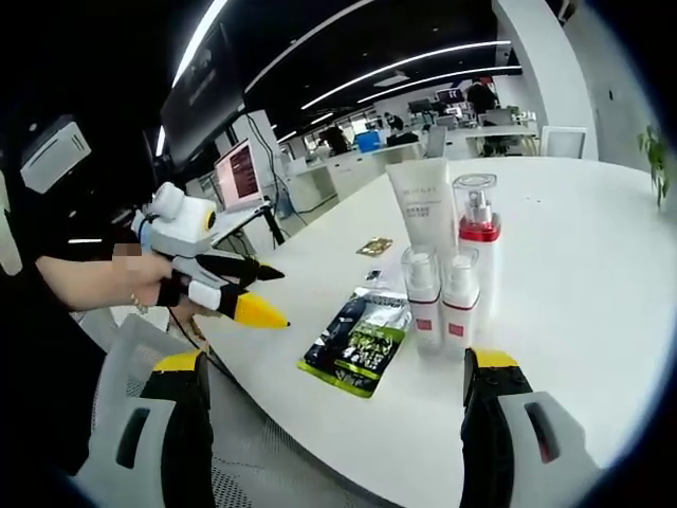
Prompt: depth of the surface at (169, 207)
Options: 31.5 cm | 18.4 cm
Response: 18.4 cm

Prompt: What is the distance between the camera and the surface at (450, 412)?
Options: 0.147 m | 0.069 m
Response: 0.147 m

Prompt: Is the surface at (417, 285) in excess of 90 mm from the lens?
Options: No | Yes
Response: Yes

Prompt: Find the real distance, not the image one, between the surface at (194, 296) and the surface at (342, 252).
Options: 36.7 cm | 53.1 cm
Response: 36.7 cm

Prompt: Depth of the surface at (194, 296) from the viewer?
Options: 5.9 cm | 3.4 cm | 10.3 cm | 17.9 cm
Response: 17.9 cm

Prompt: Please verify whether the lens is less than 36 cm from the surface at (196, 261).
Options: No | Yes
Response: Yes

